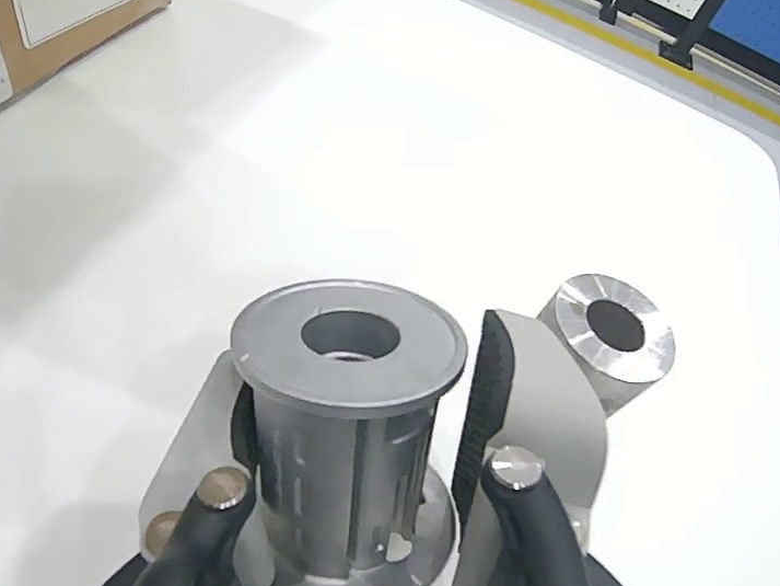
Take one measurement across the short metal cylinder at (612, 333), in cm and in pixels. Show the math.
Physical size ≈ 3.8 cm
Edges: (573, 277), (649, 385)
Apparent size = √((649 - 573)² + (385 - 277)²) = 132 px
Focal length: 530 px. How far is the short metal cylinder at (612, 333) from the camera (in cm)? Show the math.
Depth = focal length × physical size / apparent size = 530 × 3.8 / 132 = 15.3 cm
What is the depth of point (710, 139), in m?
0.322
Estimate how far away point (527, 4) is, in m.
1.915
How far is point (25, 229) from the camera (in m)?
0.189
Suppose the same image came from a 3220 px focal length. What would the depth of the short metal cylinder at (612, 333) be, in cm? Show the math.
Depth = focal length × physical size / apparent size = 3220 × 3.8 / 132 = 92.7 cm
